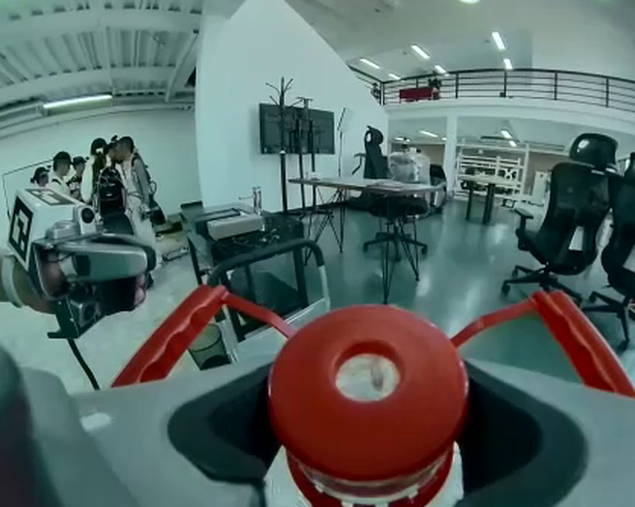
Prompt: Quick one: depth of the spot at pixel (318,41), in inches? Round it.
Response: The spot at pixel (318,41) sits 115 in from the camera.

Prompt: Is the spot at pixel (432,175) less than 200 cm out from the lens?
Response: No.

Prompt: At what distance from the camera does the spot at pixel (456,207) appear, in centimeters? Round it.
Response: Seen from the camera, the spot at pixel (456,207) lies at a depth of 429 cm.

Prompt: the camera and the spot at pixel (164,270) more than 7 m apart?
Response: No.

